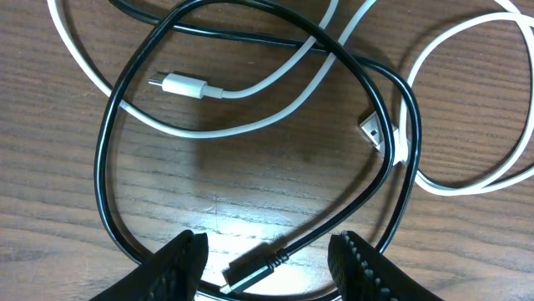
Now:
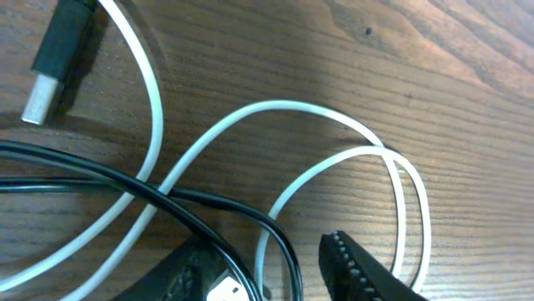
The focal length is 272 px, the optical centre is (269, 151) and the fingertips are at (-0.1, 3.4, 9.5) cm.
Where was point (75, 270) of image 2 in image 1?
[279, 99]
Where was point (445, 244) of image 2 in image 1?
out of view
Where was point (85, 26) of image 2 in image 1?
out of view
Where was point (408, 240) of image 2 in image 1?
out of view
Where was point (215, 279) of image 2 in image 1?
[363, 120]
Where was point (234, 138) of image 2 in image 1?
[387, 6]
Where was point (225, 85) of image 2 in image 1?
out of view
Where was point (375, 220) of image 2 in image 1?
[510, 86]
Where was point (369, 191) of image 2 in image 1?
[505, 58]
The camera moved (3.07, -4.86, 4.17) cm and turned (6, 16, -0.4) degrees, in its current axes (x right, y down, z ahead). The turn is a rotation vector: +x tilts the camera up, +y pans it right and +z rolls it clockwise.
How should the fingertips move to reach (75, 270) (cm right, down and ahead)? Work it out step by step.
Match in image 1: (279, 99)
Lens distortion: small
Without the rotation = (279, 99) rotated by (-6, -16, 0.4) degrees = (202, 127)
Shift in y = 127 - 270 = -143 px
Pixels from centre = 127 - 151 = -24 px
Depth = (focal length × move down - pixels from centre × move ahead) / shift = (272 × (-4.86) - (-24) × 4.17) / (-143) = (-1321.92 - (-100.08)) / (-143) = -1221.84 / (-143) = 8.5 cm
Right of the camera = (x - centre x) × depth / focal length = (75 - 269) × 8.5 / 272 = -6.1 cm
Down from the camera = (y - centre y) × depth / focal length = (270 - 151) × 8.5 / 272 = 3.7 cm
Offset = (right, down, depth) - fingertips = (-6.1, 3.7, 8.5) - (-0.1, 3.4, 9.5) = (-6.0, 0.3, -1.0) cm
Is that point where the fingertips would close? no
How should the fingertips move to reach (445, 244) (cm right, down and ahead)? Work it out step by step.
Match in image 1: out of view, so can't triangulate
Depth ≈ 14.5 cm
Right of the camera = (x - centre x) × depth / focal length = (445 - 269) × 14.5 / 272 = 9.4 cm
Down from the camera = (y - centre y) × depth / focal length = (244 - 151) × 14.5 / 272 = 5.0 cm
Offset = (right, down, depth) - fingertips = (9.4, 5.0, 14.5) - (-0.1, 3.4, 9.5) = (9.5, 1.6, 5.0) cm
Is that point where the fingertips would close? no
